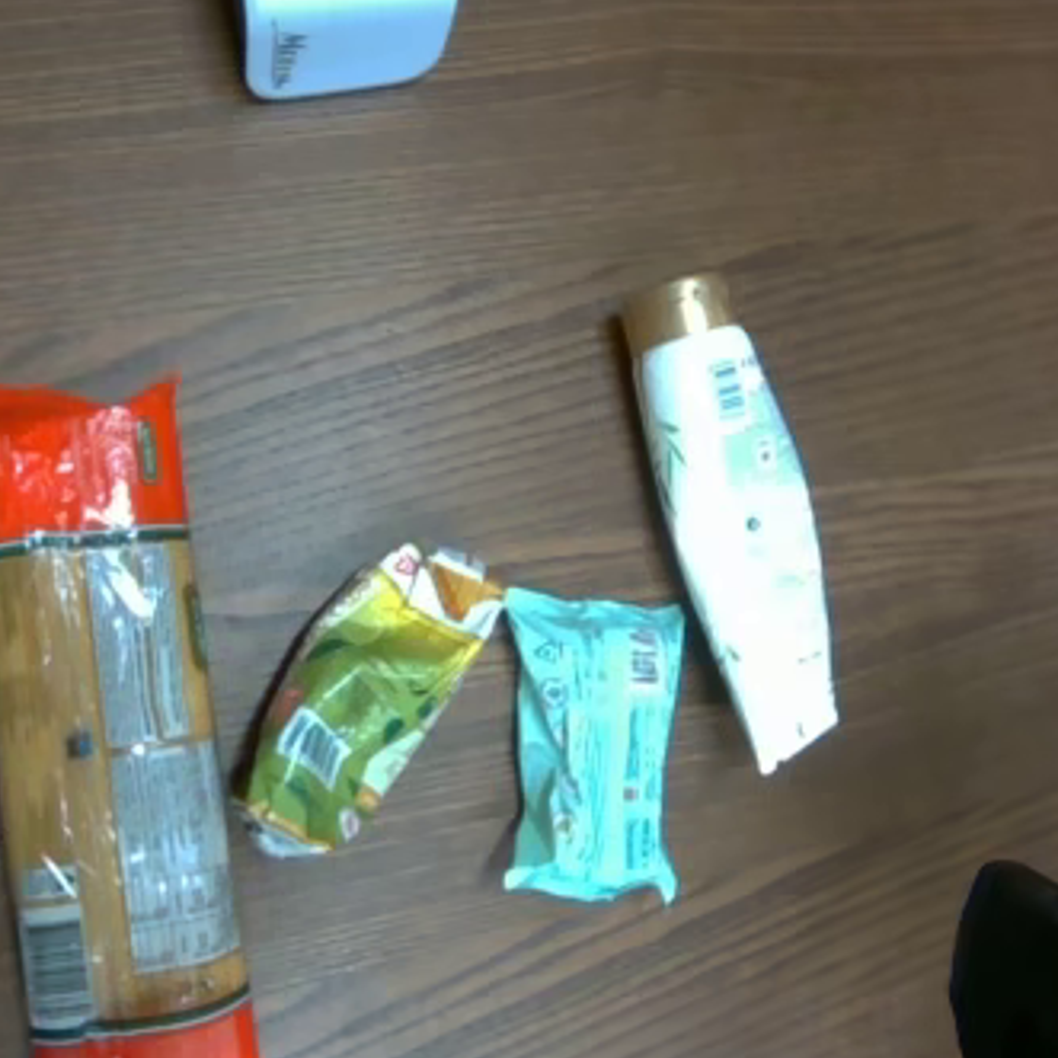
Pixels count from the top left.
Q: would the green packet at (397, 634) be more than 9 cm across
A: no
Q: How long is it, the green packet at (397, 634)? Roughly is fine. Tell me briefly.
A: I make the green packet at (397, 634) about 13 cm.
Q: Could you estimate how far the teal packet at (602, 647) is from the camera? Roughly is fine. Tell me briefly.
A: About 44 cm.
